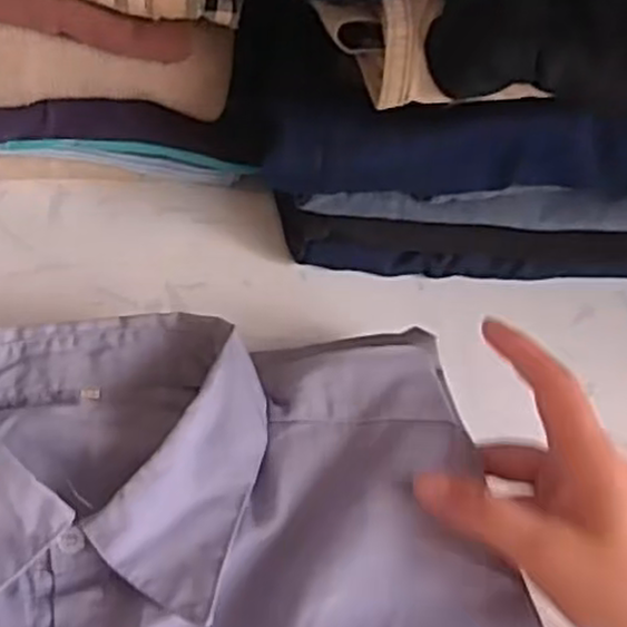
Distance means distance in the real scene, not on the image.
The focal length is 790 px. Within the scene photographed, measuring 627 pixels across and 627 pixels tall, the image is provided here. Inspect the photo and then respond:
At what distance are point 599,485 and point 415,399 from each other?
0.280 feet

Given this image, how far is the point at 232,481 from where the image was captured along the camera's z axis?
345 millimetres

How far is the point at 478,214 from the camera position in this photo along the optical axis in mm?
467

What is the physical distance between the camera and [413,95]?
390 millimetres

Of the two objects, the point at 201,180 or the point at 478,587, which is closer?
the point at 478,587

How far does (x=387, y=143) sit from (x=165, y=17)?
0.430ft

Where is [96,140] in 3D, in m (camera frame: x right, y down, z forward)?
(-0.128, -0.099, 0.459)

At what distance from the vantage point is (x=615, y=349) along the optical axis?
500 mm

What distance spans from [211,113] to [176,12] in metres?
0.066

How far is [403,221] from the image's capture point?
18.23 inches

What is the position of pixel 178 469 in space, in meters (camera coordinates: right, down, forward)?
(-0.058, 0.068, 0.332)

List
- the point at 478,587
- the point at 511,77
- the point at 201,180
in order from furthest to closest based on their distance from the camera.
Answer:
the point at 201,180 > the point at 511,77 > the point at 478,587

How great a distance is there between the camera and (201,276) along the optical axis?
464 millimetres

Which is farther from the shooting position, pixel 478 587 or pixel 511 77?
pixel 511 77

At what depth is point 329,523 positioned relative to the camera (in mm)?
338

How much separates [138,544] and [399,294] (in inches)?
8.91

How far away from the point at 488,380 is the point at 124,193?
9.48 inches

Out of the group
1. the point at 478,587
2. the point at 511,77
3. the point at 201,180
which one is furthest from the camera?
the point at 201,180

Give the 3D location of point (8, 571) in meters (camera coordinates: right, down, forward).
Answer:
(-0.124, 0.106, 0.298)

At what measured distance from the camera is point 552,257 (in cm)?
50.1

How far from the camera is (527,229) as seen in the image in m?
0.475

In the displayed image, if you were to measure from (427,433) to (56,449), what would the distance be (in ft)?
0.546
